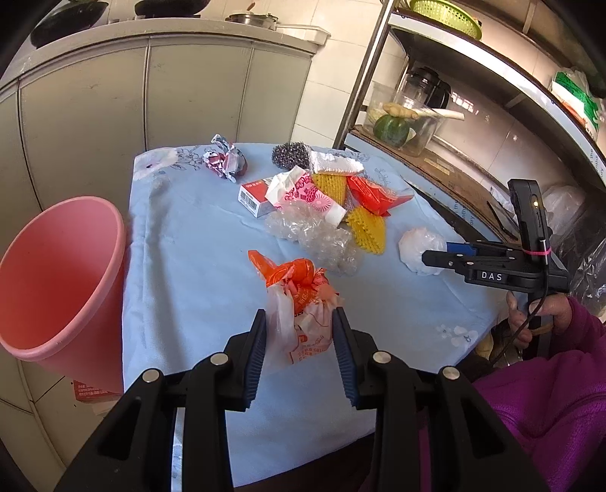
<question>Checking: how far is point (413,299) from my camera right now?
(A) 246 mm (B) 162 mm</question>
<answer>A</answer>
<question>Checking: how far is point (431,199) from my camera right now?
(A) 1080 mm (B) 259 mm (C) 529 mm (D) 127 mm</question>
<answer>C</answer>
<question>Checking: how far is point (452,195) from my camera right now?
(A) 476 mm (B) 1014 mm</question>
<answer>A</answer>
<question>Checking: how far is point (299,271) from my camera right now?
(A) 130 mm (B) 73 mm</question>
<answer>A</answer>
